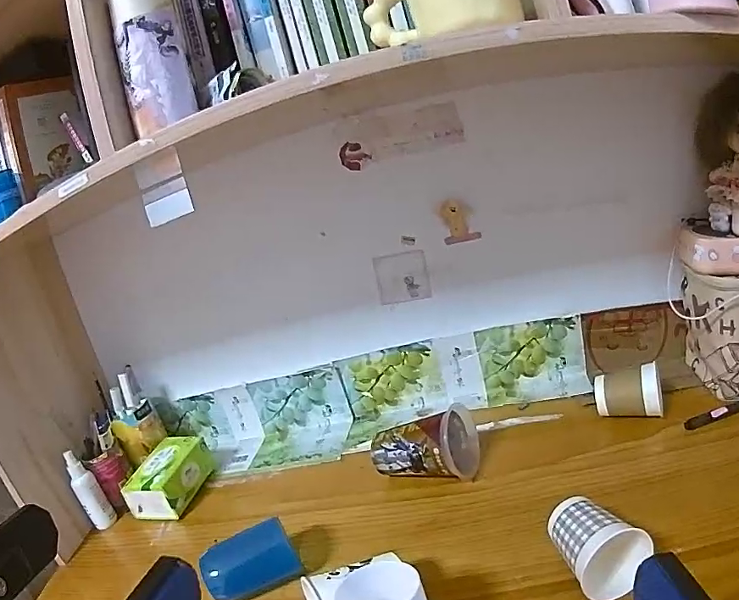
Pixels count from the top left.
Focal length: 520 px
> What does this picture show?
It shows a wooden desk with several cups lying on their sides, a tissue pack and pens at the left, and a shelf of books above.
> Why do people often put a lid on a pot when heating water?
A lid keeps heat in, so the water boils sooner.
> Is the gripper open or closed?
It is open.
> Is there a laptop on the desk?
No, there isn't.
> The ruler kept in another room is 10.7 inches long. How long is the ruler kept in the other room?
10.7 inches
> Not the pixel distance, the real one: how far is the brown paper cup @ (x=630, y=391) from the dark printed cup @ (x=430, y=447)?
Just about 0.253 m.
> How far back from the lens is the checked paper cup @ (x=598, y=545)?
I'd estimate 0.335 m.
